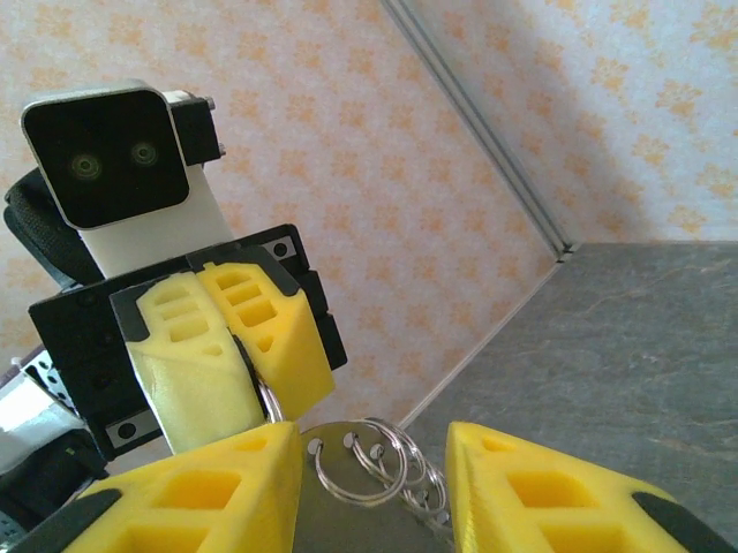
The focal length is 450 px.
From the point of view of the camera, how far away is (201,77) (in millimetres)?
728

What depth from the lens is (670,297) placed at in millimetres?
613

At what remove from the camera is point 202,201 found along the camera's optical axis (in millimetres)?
175

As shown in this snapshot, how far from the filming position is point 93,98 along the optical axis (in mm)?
141

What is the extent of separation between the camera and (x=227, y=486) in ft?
0.235

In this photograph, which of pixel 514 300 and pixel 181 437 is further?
pixel 514 300

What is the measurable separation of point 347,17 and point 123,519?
87.6cm

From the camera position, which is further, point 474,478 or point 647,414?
point 647,414

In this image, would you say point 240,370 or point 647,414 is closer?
point 240,370

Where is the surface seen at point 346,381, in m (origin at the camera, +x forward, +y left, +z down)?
(0.848, 0.051, 0.205)

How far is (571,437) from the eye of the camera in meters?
0.541

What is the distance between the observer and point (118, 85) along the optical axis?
0.151 metres

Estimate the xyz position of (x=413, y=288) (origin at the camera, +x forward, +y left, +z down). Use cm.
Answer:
(87.2, -7.7, 3.1)

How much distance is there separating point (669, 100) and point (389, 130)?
439 mm

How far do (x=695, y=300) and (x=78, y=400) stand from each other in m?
0.673

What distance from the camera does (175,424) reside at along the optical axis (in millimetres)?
115

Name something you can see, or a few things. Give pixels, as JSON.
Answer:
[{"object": "keyring", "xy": [367, 500]}]

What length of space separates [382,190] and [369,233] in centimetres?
8.3
